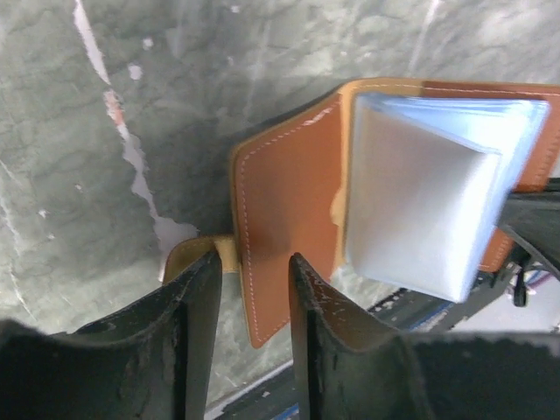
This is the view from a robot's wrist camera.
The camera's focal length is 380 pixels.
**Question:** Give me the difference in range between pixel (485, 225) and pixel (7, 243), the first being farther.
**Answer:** roughly 2 inches

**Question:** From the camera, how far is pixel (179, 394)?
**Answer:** roughly 4 inches

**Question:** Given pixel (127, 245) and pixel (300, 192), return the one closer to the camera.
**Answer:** pixel (127, 245)

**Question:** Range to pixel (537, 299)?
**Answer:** roughly 22 inches

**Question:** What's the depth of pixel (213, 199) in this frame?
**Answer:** roughly 6 inches

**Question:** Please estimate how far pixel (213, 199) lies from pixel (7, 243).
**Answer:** roughly 3 inches

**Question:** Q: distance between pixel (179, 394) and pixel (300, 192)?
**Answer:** roughly 3 inches

